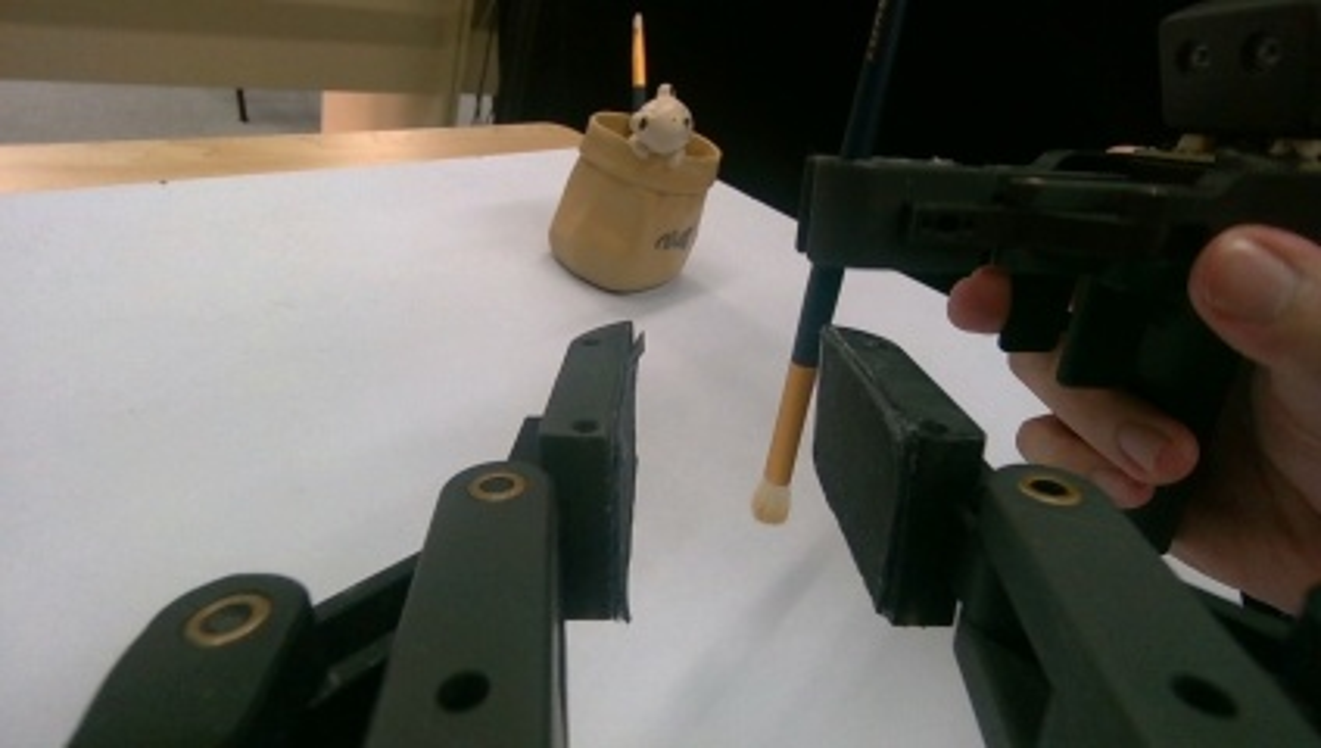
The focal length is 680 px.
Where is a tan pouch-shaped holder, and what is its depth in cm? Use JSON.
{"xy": [624, 222], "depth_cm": 34.5}
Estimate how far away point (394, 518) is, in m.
0.21
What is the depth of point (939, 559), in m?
0.08
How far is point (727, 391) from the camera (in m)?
0.32
